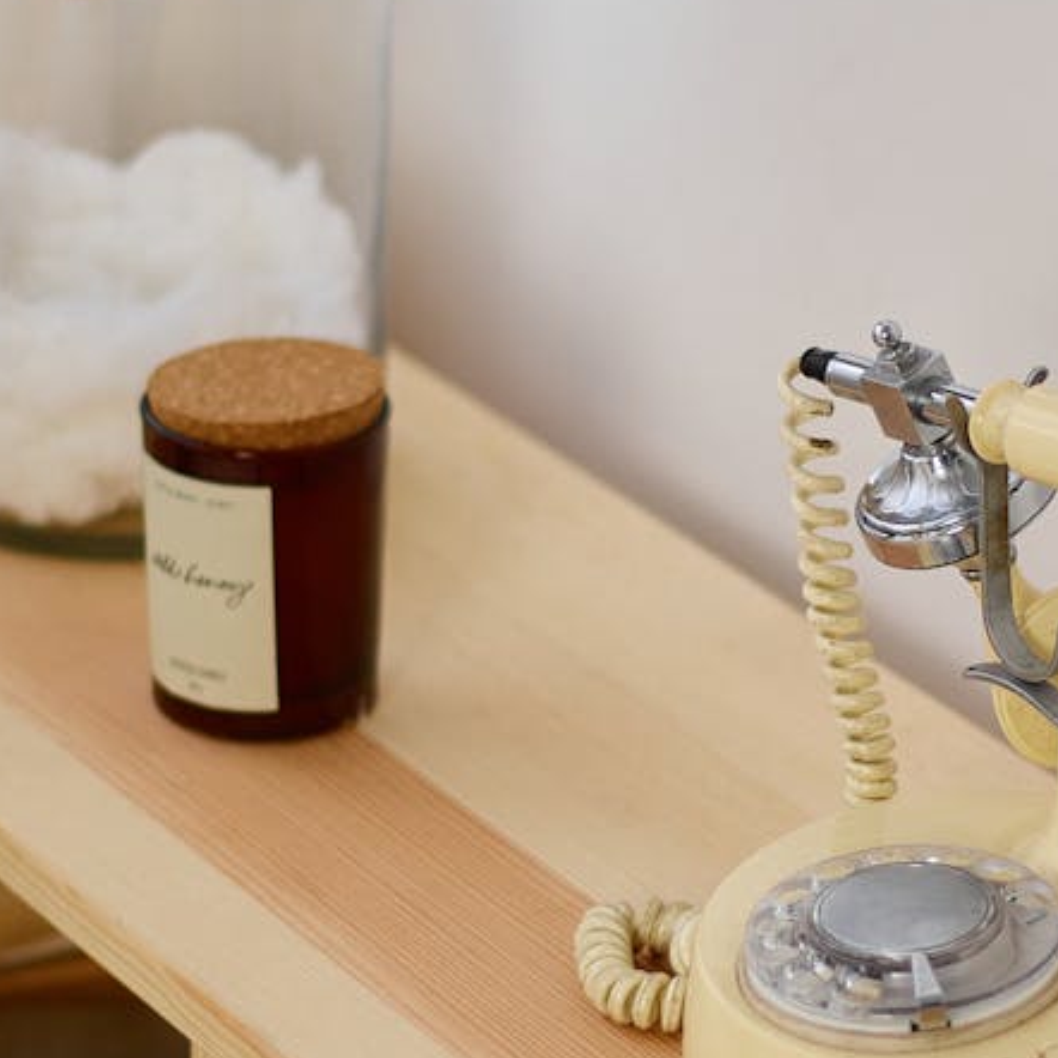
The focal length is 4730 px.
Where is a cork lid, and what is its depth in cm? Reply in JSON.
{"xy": [269, 393], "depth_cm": 146.0}
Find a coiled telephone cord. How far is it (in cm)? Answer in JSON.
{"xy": [838, 630], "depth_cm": 136.6}
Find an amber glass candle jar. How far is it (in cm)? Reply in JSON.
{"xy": [264, 532], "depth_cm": 144.6}
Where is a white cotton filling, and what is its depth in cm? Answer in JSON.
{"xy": [99, 302], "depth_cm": 157.6}
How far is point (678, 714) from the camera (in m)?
1.53
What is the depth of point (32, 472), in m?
1.59
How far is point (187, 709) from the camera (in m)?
1.49
